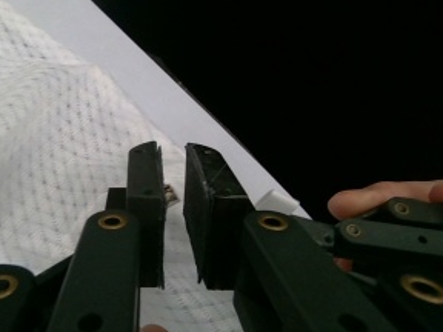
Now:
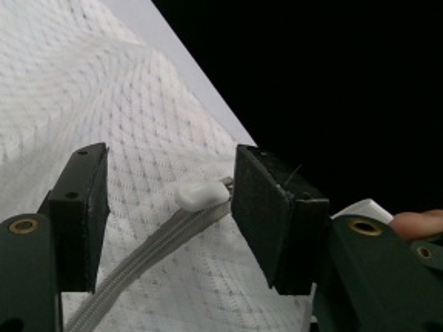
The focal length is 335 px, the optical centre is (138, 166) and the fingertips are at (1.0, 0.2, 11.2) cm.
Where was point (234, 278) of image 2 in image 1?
[178, 277]
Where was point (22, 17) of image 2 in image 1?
out of view
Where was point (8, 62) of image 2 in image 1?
out of view
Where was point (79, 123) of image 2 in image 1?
[15, 152]
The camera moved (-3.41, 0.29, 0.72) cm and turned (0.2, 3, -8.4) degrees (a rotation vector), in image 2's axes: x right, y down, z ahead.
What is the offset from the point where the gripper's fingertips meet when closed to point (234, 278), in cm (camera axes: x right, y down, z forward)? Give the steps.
Match in image 1: (178, 277)
Lens distortion: small
Without the rotation = (178, 277) rotated by (-0.2, -3, 8.4) degrees = (144, 281)
Disparity in x = 144 - 234 = -90 px
Pixels from centre = 144 - 138 = 6 px
Depth = (focal length * move right - pixels from centre * move ahead) / disparity = (335 * (-3.41) - 6 * 0.72) / (-90) = (-1142.35 - 4.32) / (-90) = -1146.67 / (-90) = 12.7 cm
Right of the camera = (x - centre x) * depth / focal length = (234 - 138) * 12.7 / 335 = 3.6 cm
Down from the camera = (y - centre y) * depth / focal length = (278 - 166) * 12.7 / 335 = 4.2 cm
Offset = (right, down, depth) - fingertips = (3.6, 4.2, 12.7) - (1.0, 0.2, 11.2) = (2.6, 4.0, 1.5) cm
Would closing now pinch that exact spot? no
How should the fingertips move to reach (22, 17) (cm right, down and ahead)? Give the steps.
Match in image 1: out of view, so can't triangulate
Estimated depth ≈ 15.5 cm
Right of the camera = (x - centre x) * depth / focal length = (22 - 138) * 15.5 / 335 = -5.4 cm
Down from the camera = (y - centre y) * depth / focal length = (17 - 166) * 15.5 / 335 = -6.9 cm
Offset = (right, down, depth) - fingertips = (-5.4, -6.9, 15.5) - (1.0, 0.2, 11.2) = (-6.4, -7.1, 4.3) cm
Would closing now pinch that exact spot? no
